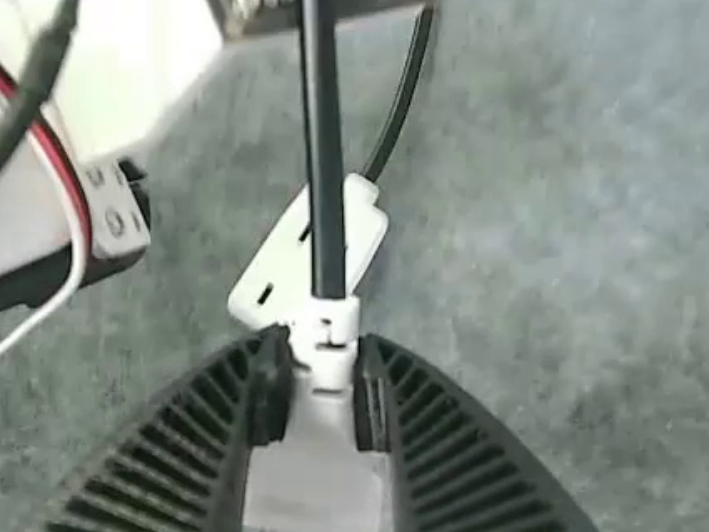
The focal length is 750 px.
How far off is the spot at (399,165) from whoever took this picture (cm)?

about 25.0 cm

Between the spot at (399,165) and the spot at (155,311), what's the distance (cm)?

about 9.1 cm

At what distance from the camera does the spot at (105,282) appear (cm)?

about 23.6 cm

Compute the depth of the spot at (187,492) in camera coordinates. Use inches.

about 3.6 in

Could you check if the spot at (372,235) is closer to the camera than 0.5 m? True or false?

true

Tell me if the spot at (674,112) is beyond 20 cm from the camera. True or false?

true

